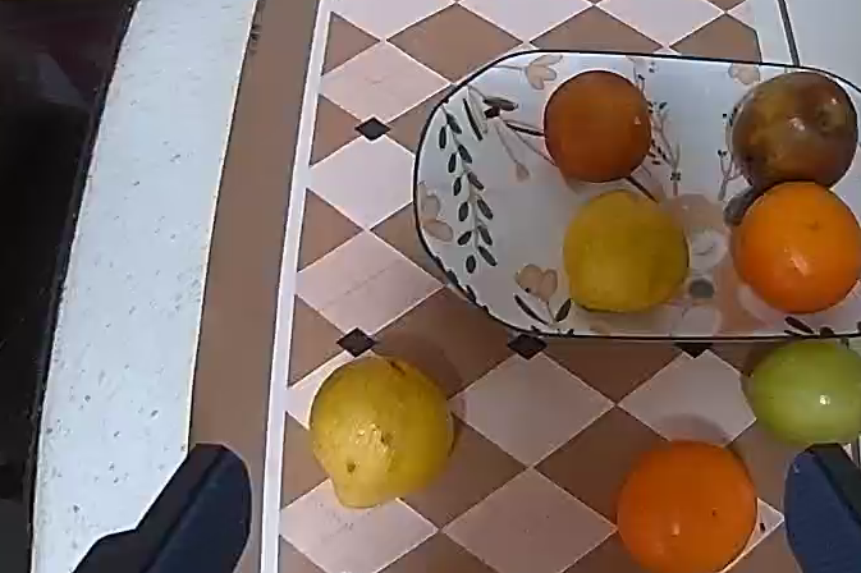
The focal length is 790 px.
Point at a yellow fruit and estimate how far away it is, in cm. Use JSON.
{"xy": [624, 251], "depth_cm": 33.3}
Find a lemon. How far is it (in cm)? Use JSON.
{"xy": [378, 430], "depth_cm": 30.2}
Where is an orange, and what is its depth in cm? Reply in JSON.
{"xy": [800, 247], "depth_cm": 34.1}
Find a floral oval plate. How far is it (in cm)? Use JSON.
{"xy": [458, 187], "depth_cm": 39.2}
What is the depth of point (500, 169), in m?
0.40
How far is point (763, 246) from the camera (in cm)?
34.9
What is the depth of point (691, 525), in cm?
30.1
